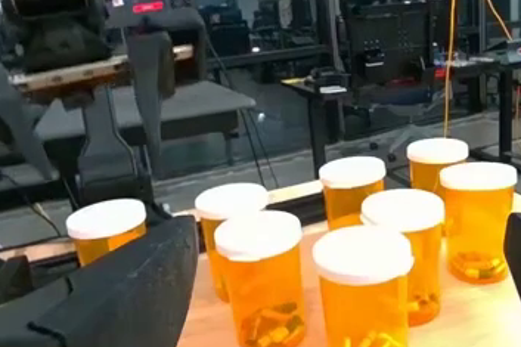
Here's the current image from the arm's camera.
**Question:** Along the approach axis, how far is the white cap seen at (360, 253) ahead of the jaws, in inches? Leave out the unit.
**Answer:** 3.8

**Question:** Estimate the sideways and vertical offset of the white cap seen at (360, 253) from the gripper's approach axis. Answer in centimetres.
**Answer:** right 1.1, down 6.7

